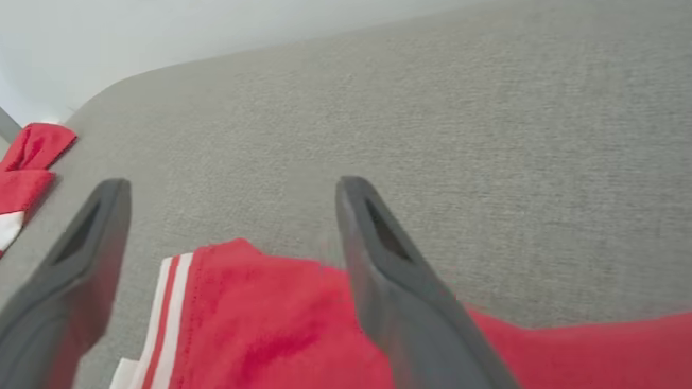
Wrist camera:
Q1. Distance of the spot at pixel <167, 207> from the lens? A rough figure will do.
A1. 31 cm

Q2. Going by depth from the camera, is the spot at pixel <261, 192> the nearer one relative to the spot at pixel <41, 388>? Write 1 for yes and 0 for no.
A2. 0

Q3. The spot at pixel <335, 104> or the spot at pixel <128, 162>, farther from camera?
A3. the spot at pixel <128, 162>

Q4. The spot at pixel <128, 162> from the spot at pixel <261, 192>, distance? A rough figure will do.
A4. 15 cm

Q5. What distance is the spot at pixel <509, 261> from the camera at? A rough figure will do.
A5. 21 cm

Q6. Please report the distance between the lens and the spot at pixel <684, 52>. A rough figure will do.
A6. 24 cm

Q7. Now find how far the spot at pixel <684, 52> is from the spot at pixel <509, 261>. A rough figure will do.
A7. 13 cm

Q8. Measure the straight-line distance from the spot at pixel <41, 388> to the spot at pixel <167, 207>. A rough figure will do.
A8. 26 cm

